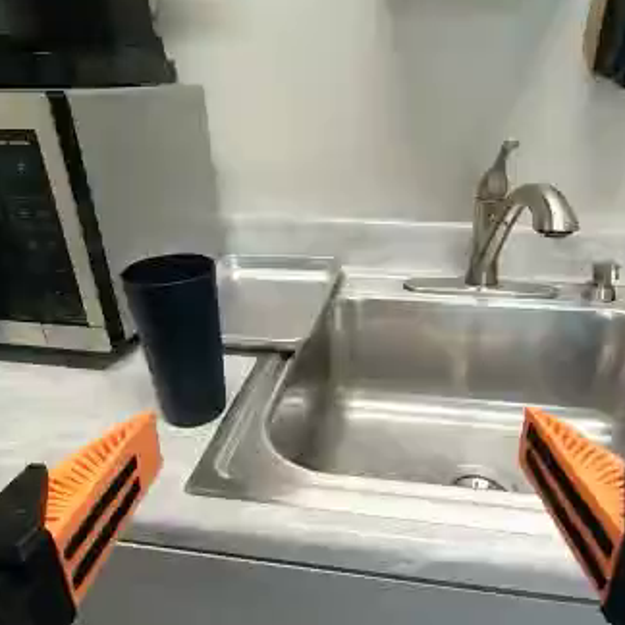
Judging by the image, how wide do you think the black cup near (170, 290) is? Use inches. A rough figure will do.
3 in
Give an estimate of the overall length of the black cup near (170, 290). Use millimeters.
181 mm
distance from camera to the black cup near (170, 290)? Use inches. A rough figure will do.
16 in
